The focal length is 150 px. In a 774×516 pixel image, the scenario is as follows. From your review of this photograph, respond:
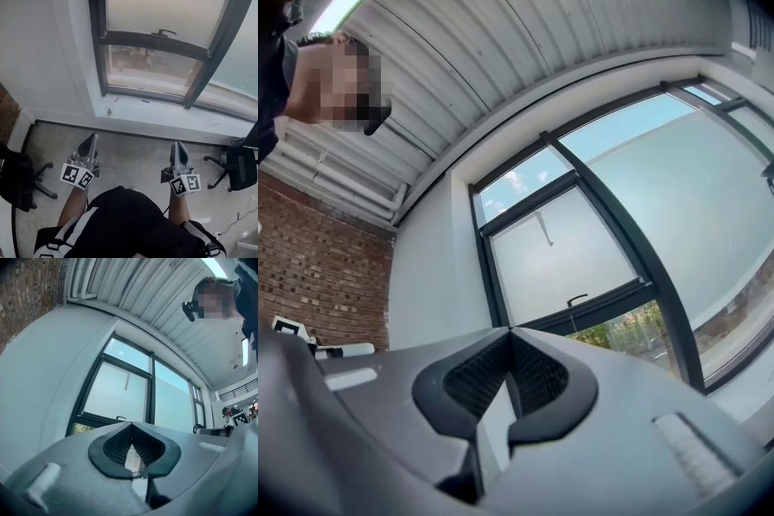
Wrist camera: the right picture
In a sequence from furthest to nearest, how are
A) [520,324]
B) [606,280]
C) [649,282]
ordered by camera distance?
[520,324], [606,280], [649,282]

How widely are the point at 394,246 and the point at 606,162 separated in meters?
2.290

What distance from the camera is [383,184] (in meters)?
1.320

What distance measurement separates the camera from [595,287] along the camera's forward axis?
75.9 centimetres

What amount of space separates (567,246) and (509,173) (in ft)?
3.225

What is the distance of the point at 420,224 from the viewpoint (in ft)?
4.249

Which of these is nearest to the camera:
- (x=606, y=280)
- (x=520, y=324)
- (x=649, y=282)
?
(x=649, y=282)

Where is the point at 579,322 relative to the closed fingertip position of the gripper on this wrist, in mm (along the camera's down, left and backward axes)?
(278, -331, -596)

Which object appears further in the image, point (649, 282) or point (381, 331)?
point (381, 331)

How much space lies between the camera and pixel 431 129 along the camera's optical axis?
3.518ft

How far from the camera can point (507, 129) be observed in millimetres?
1082

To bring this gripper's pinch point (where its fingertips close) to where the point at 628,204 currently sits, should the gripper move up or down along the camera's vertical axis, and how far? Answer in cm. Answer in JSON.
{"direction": "up", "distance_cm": 36.3}

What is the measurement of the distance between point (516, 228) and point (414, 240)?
0.968 m

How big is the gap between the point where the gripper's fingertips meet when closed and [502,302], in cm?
85.8

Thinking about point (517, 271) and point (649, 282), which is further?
point (517, 271)

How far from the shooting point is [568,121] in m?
1.117

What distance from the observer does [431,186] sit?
4.845ft

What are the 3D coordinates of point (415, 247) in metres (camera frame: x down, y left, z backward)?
(-0.090, 0.902, -1.214)

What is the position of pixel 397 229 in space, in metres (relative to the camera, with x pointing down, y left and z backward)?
(-0.364, 1.535, -1.646)

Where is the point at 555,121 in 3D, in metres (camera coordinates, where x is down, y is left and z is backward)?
(-1.268, -0.383, -1.101)

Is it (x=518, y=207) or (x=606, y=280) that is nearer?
(x=606, y=280)

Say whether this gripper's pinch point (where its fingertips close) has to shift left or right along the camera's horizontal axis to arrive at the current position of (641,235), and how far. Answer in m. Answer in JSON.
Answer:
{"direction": "right", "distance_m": 0.617}

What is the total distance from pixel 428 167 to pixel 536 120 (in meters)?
1.225

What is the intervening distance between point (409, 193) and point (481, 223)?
1064 mm

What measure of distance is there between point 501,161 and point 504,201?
47.3 cm

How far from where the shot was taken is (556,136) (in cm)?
112.5

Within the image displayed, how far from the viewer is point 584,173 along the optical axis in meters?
0.845
